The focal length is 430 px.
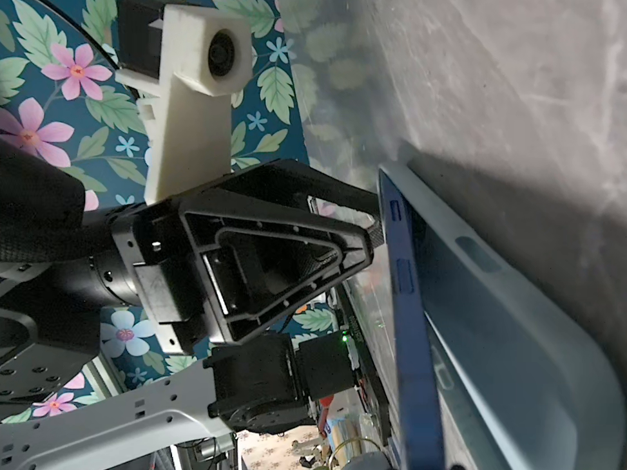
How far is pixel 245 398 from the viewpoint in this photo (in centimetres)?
45.6

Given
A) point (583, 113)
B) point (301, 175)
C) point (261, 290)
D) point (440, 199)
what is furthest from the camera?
point (301, 175)

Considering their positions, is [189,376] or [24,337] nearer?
[24,337]

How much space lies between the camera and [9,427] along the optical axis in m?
0.472

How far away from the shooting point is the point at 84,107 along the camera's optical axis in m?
0.685

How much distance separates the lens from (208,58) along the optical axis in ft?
0.667

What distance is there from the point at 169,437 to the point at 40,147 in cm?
43.9

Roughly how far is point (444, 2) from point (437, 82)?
2.2 cm

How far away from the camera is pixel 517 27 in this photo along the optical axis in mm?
86

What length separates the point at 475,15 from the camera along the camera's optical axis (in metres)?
0.102

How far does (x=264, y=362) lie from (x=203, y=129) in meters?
0.307

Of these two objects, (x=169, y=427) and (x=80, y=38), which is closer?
(x=169, y=427)

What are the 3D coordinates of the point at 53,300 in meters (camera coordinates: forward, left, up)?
(0.276, 0.134, -0.034)

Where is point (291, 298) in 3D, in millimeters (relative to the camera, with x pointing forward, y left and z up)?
(219, 8, -29)

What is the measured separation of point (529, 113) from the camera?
88mm

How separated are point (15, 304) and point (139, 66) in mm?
133

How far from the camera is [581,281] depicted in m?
0.081

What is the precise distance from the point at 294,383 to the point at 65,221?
28.2cm

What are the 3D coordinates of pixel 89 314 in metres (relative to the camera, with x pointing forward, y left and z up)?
(0.291, 0.124, -0.044)

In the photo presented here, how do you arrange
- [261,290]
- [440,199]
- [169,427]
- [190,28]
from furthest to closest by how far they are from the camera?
[169,427] → [261,290] → [190,28] → [440,199]

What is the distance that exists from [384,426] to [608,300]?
0.382 m

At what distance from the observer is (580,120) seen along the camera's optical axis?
72mm

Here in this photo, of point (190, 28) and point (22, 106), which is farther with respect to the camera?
point (22, 106)
